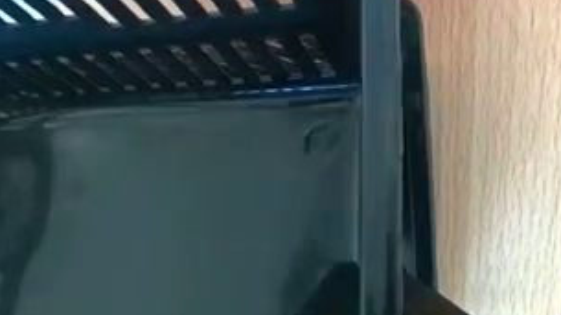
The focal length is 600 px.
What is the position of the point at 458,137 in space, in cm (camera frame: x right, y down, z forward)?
(5.0, -0.6, 16.2)

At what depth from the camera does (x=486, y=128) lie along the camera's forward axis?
0.521 ft

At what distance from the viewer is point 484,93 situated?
0.517 ft

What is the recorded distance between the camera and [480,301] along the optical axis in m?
0.167

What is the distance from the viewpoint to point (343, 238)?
0.156 m

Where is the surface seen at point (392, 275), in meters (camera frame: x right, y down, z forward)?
(0.016, 0.016, 0.080)

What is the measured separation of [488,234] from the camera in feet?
0.533

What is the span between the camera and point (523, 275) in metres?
0.159

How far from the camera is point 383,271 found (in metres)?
0.080

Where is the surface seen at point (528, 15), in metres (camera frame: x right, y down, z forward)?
(0.064, -0.037, 0.150)

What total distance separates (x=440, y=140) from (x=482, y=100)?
1.6cm

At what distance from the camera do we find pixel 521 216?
0.516ft

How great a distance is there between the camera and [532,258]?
0.158 meters
